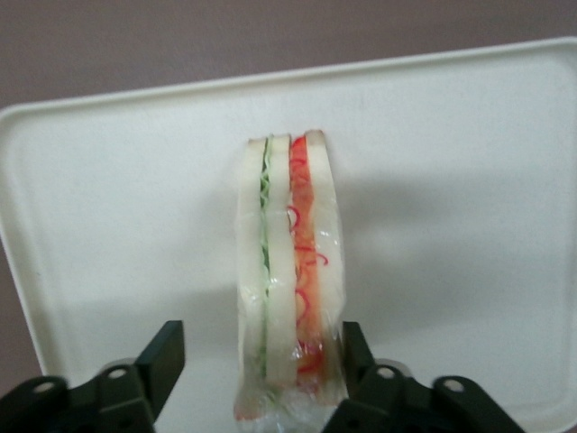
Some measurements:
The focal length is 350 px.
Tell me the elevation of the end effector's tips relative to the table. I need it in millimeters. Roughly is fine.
roughly 77 mm
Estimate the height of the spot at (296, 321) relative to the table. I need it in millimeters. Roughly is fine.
roughly 94 mm
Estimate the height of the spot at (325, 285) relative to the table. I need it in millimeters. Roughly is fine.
roughly 89 mm
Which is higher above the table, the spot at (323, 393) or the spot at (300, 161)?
the spot at (323, 393)
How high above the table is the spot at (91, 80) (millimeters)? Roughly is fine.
roughly 0 mm
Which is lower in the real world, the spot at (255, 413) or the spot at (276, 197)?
the spot at (276, 197)
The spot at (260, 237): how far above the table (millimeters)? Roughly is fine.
roughly 76 mm
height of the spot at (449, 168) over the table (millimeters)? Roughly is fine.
roughly 0 mm
